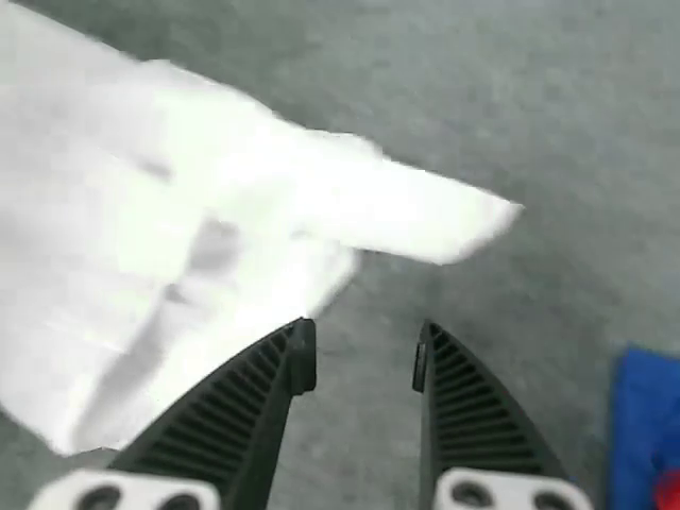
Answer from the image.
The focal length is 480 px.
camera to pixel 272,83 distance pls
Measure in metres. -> That's 0.23 metres.
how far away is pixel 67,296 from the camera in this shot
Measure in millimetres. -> Pixel 67,296 sits about 203 millimetres away.
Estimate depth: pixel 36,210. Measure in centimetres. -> Looks like 21 centimetres.
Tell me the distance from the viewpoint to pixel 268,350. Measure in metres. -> About 0.12 metres.
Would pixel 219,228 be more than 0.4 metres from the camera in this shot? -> No
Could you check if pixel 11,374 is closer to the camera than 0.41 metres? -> Yes
